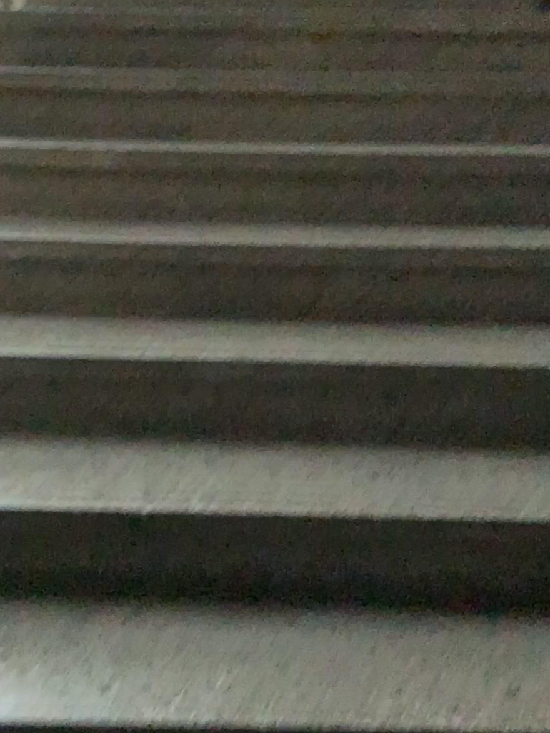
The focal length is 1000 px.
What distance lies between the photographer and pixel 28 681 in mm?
1324

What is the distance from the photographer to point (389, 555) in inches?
60.4

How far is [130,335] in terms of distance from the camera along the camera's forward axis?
6.37 ft

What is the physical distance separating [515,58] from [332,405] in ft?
4.78

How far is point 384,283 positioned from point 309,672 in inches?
37.4

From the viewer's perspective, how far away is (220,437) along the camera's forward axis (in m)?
1.78

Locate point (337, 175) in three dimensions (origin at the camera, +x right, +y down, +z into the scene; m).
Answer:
(0.15, -0.45, 2.42)

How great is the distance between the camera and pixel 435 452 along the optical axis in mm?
1788

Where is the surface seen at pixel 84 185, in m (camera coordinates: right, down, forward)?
(-0.44, -0.42, 2.32)

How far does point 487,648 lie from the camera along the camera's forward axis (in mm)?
1469

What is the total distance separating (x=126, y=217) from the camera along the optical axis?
7.58 ft

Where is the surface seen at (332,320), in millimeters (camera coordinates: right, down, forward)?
(116, -91, 2039)

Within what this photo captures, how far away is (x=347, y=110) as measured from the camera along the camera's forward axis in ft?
8.59

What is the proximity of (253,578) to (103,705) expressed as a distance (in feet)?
1.13

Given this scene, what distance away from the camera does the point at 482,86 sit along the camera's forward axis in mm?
2687

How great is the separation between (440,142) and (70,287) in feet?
3.34
